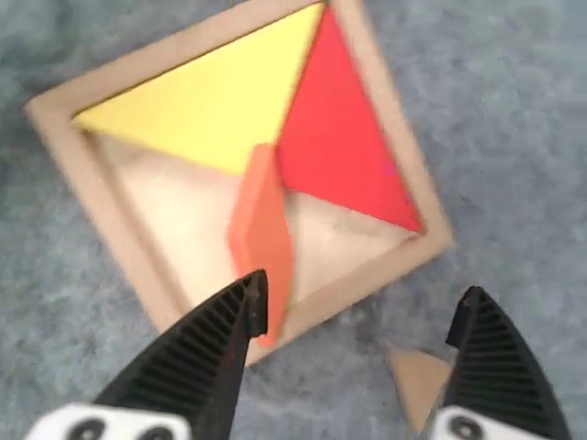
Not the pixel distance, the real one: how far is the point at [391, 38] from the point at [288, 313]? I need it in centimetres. 12.1 cm
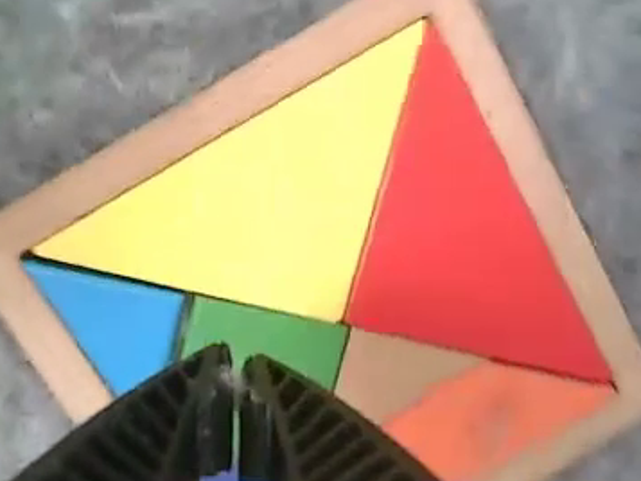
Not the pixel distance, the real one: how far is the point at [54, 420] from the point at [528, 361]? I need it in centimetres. 11.3 cm
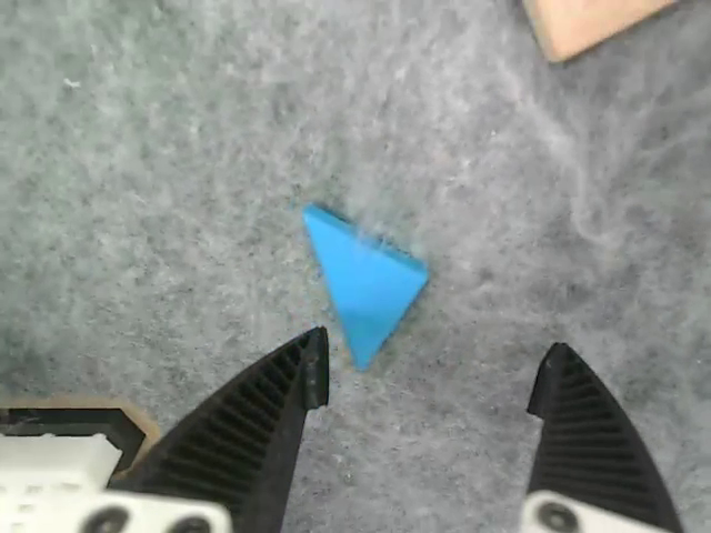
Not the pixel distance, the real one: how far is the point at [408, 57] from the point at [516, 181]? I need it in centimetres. 4.0 cm
